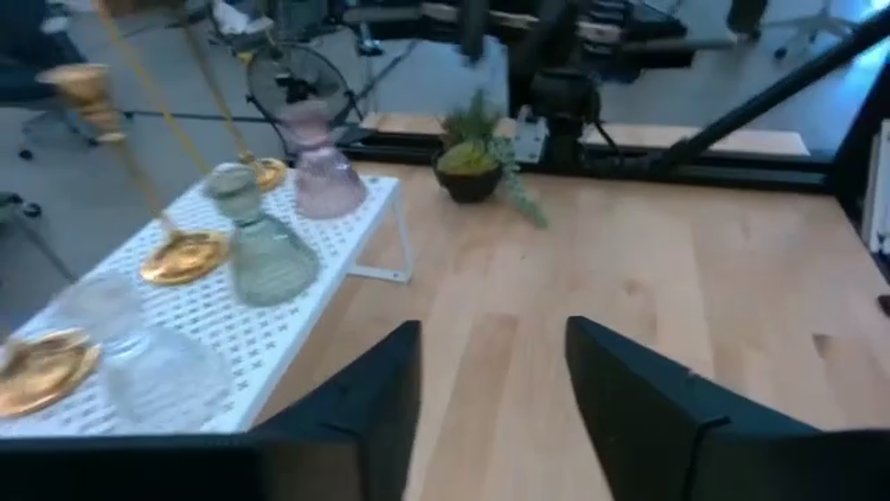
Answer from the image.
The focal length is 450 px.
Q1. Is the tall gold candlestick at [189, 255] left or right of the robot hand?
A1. left

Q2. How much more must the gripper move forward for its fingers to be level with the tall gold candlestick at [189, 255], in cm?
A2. 24.7 centimeters

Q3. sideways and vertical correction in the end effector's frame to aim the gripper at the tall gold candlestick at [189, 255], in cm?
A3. left: 22.3 centimeters, down: 7.0 centimeters

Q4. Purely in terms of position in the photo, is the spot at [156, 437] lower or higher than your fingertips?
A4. lower

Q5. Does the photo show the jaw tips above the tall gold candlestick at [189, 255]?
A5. no

